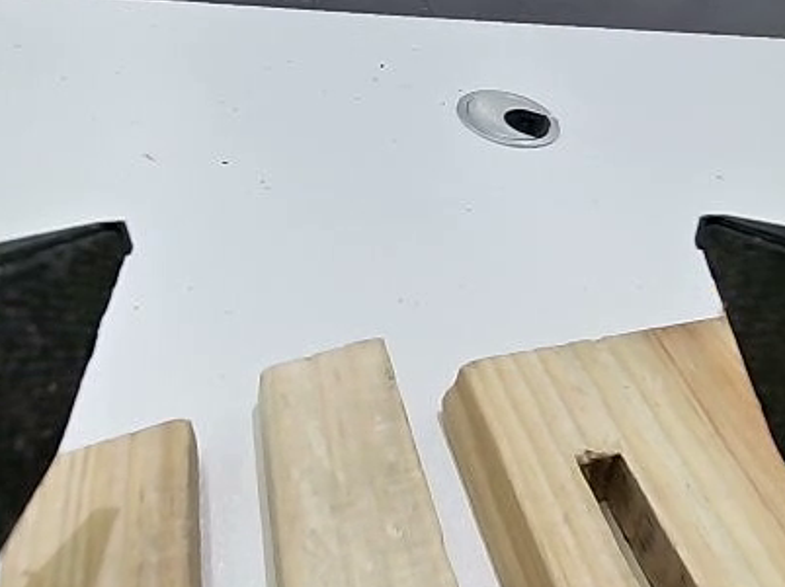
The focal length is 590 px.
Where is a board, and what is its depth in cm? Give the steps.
Location: (366, 578)
Opposite edges: (269, 517), (431, 502)
Size in the image = sqrt((431 - 269)^2 + (517 - 502)^2) = 163 px
Real size ≈ 3.6 cm
Depth = focal length * real size / size in the image = 590 * 3.6 / 163 = 13.0 cm
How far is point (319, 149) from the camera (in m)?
0.29
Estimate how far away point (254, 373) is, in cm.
18.3
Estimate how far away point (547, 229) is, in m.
0.27
